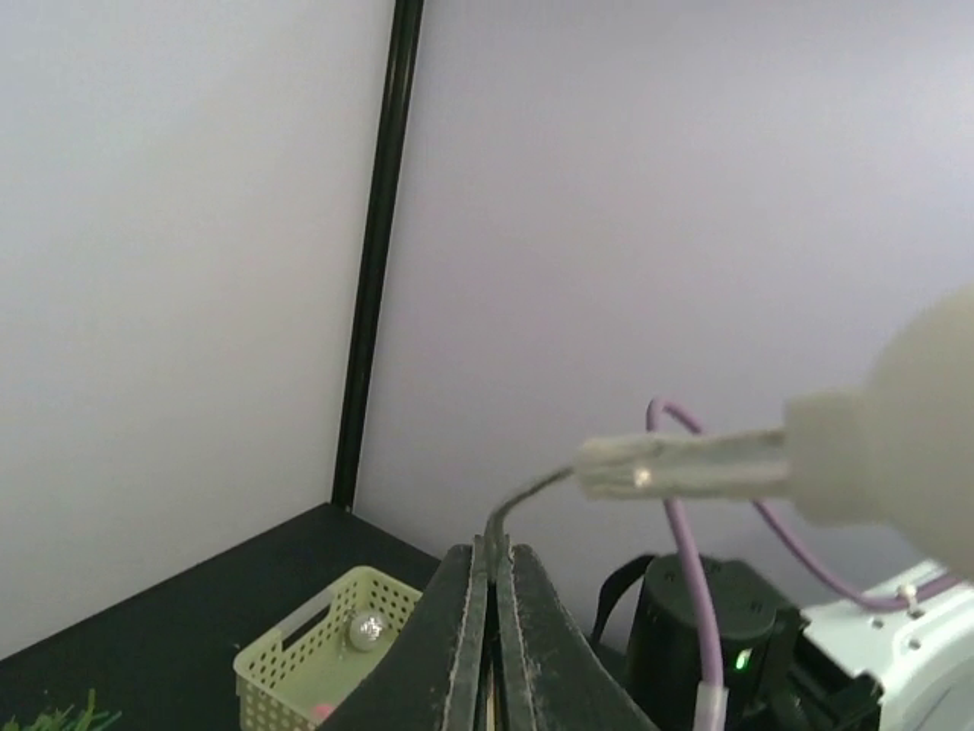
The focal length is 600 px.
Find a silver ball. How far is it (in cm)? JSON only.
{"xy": [370, 623], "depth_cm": 70.6}
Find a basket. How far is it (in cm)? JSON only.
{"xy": [302, 666], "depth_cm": 65.7}
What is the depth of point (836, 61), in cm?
62.8
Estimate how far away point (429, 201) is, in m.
0.896
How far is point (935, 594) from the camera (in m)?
0.344
